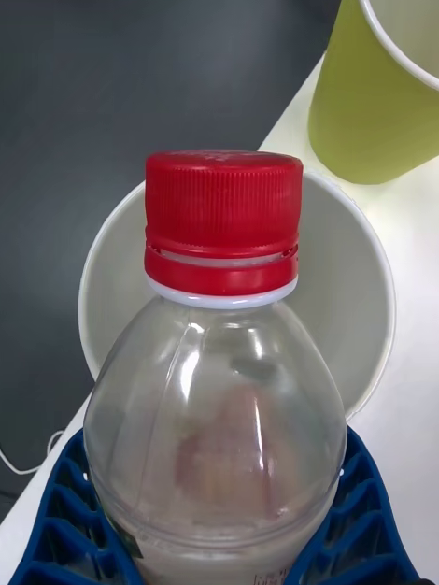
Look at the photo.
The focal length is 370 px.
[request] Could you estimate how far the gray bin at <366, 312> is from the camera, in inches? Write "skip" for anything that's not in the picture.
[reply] 10.4in
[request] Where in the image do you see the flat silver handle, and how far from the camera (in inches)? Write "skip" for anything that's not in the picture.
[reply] skip
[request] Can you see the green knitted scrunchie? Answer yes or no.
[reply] no
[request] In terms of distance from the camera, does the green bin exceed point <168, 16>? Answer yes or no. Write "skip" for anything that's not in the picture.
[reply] no
